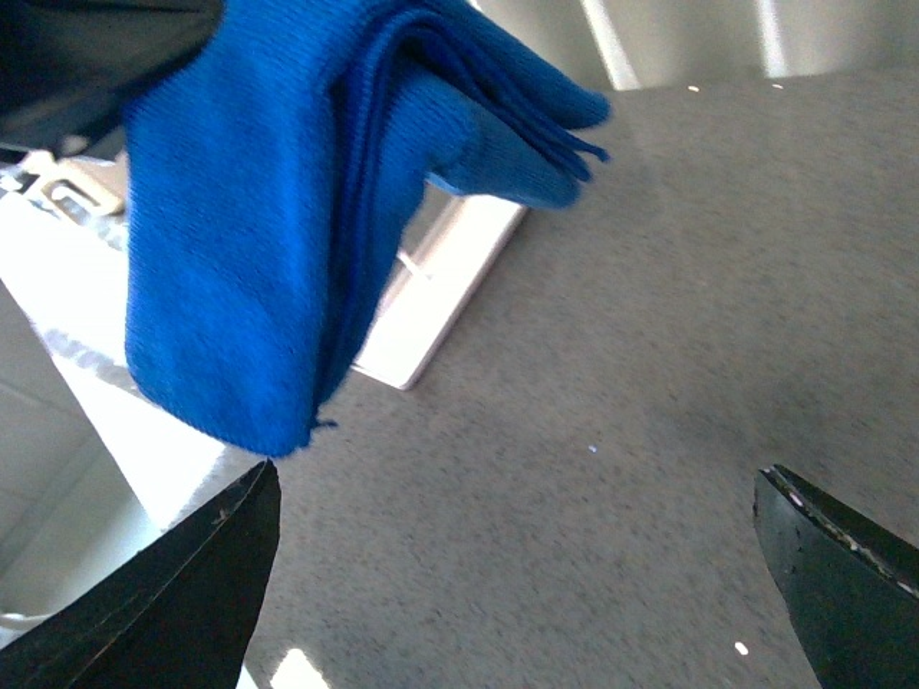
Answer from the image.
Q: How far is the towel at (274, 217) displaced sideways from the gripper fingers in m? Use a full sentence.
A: The lateral shift required before the jaws line up with the towel at (274, 217) is 0.058 m to the left.
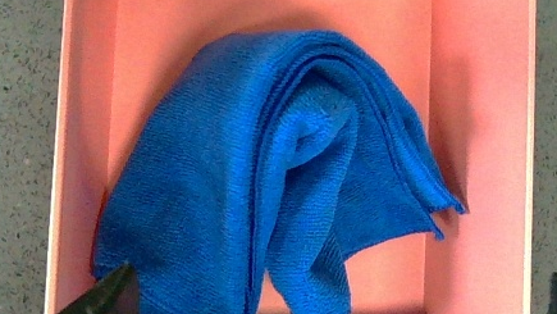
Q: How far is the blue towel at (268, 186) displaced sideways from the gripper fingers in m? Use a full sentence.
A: The lateral shift required before the jaws line up with the blue towel at (268, 186) is 0.022 m to the left.
